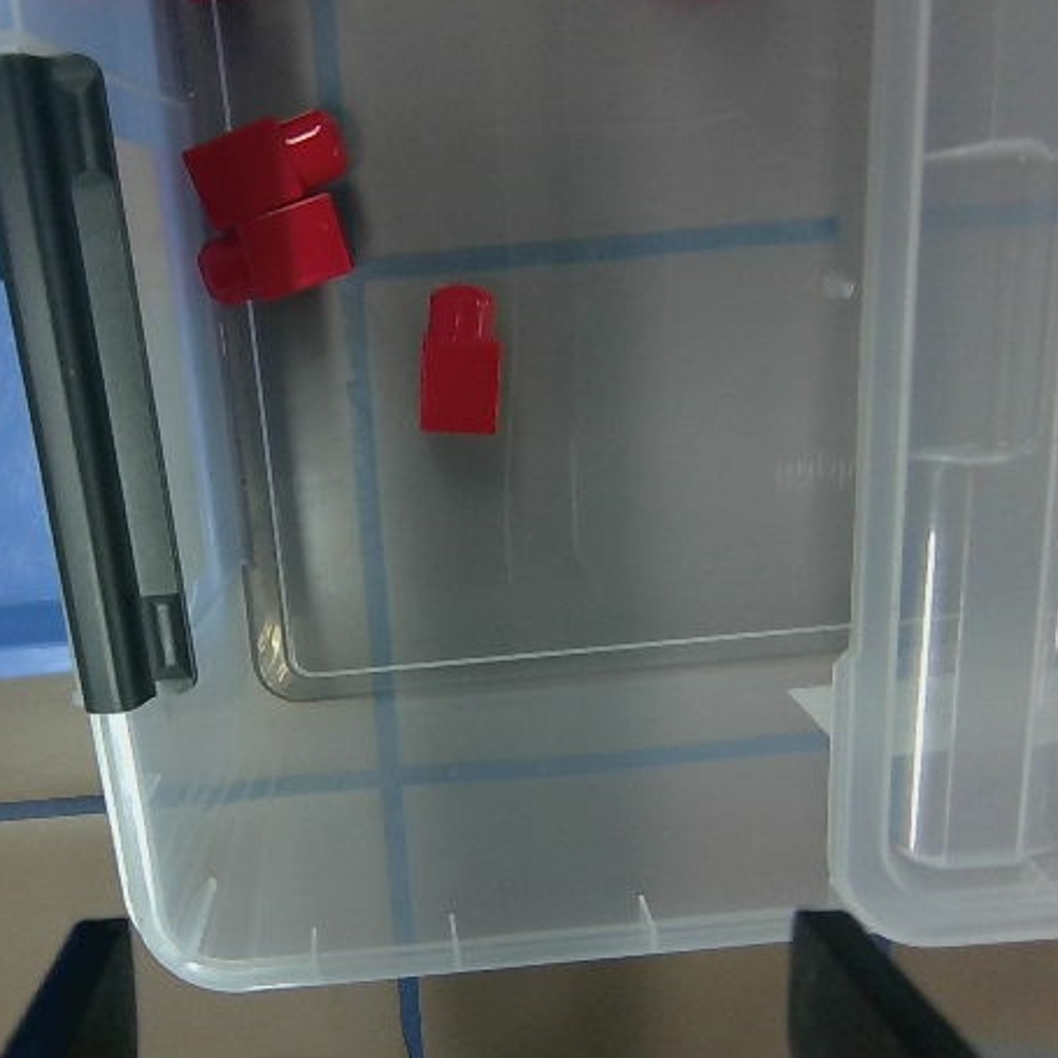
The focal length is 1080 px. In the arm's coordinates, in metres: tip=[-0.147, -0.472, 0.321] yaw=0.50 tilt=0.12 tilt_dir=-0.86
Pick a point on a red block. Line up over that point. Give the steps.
Red block: at (461, 349)
Where the gripper would land: (385, 515)
Offset right in the picture ≈ 0.029 m
Offset up in the picture ≈ 0.073 m
Picture right, in the arm's axes = (cos(yaw), sin(yaw)) = (cos(0.50), sin(0.50)) = (0.878, 0.479)
Picture up, in the arm's axes = (-sin(yaw), cos(yaw)) = (-0.479, 0.878)
Move = offset right * picture right + offset up * picture up = 0.029 * (0.878, 0.479) + 0.073 * (-0.479, 0.878) = (-0.010, 0.078) m
Goal = tip + move = (-0.147, -0.472) + (-0.010, 0.078) = (-0.157, -0.394) m
Length of the move = sqrt((-0.010)^2 + 0.078^2) = 0.079 m
Already lined up (within 0.02 m)? 0.079 >= 0.02, so no
